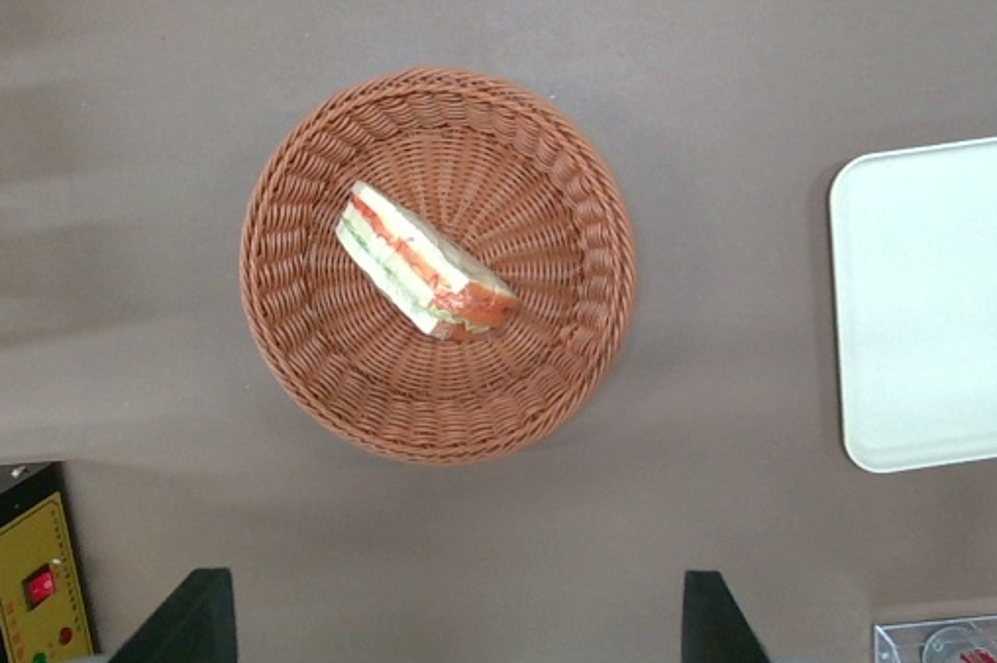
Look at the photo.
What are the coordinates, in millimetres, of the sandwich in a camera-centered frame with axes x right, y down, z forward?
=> (-64, -48, 506)
